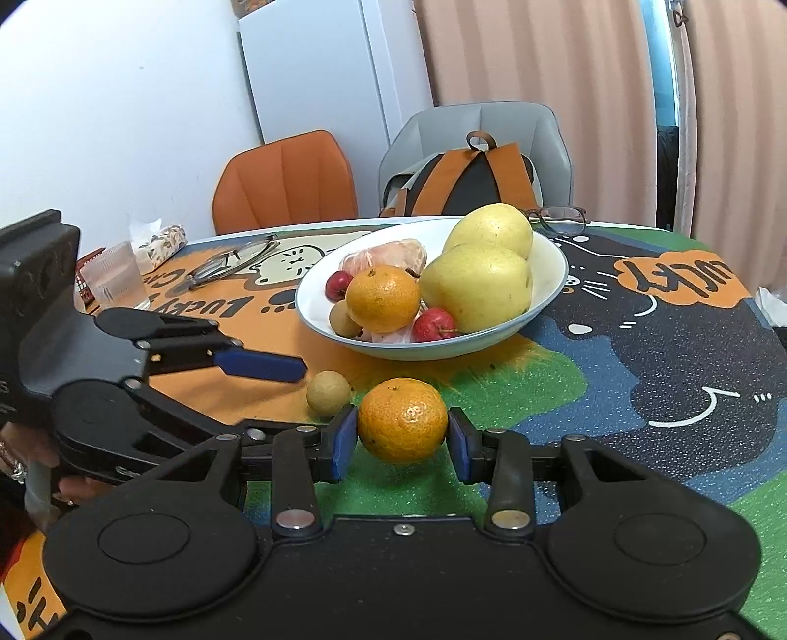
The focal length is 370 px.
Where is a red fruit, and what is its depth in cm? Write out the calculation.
Pixel: (436, 323)
Opposite edges: (412, 327), (454, 320)
Size in the image = √((454 - 412)² + (327 - 320)²) = 43 px
Real size ≈ 2.5 cm
Distance = focal length × real size / size in the image = 370 × 2.5 / 43 = 21.5 cm
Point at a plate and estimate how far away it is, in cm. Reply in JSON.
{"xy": [547, 261], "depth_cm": 25.6}
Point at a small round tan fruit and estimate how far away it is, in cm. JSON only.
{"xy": [329, 392], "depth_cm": 20.1}
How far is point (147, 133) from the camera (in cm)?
74.5
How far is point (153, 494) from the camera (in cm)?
5.4
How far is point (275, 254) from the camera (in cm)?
48.1
